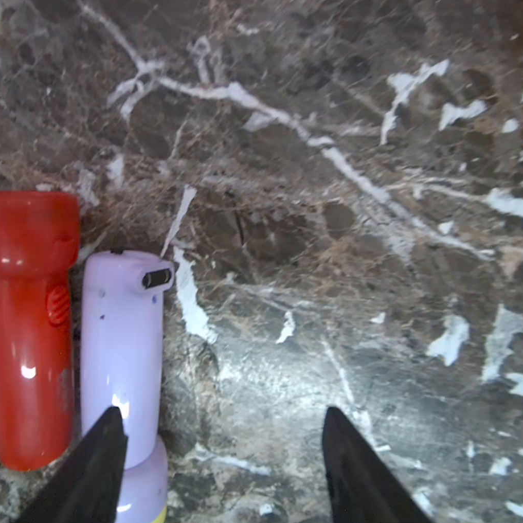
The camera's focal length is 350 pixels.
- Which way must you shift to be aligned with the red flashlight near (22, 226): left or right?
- Left.
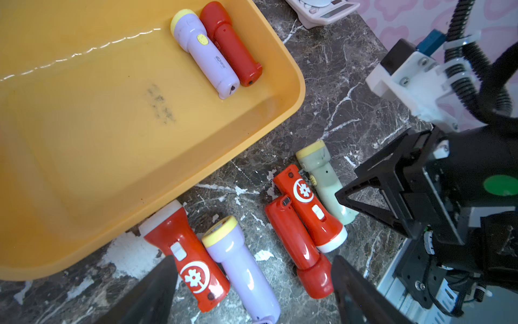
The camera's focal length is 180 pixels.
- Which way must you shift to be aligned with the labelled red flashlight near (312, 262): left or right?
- Right.
